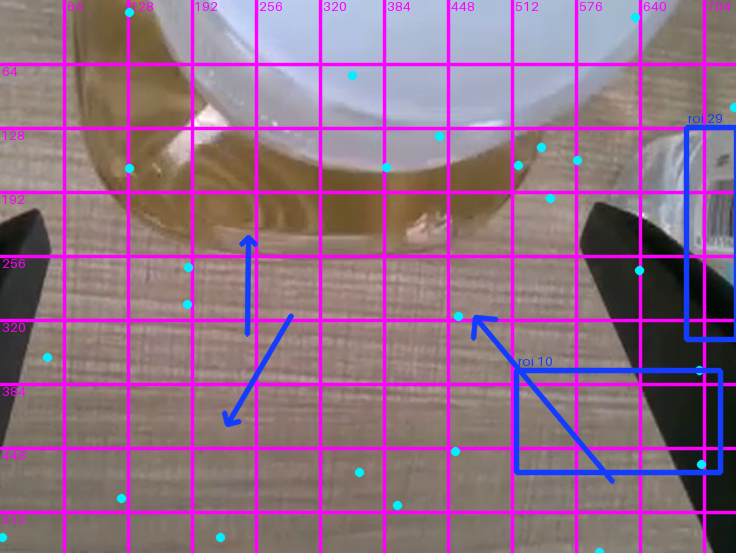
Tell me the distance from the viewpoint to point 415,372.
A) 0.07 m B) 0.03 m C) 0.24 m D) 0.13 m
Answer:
C
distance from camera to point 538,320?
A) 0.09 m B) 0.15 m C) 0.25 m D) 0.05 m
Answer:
C
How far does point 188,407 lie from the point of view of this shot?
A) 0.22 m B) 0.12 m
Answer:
A
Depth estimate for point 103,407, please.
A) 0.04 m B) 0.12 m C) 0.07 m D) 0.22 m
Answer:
D
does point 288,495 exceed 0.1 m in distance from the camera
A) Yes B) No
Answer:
A
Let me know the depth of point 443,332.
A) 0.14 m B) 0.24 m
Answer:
B
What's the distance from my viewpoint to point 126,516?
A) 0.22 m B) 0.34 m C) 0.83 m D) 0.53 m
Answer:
A
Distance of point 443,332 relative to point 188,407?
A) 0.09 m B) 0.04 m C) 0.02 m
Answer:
A
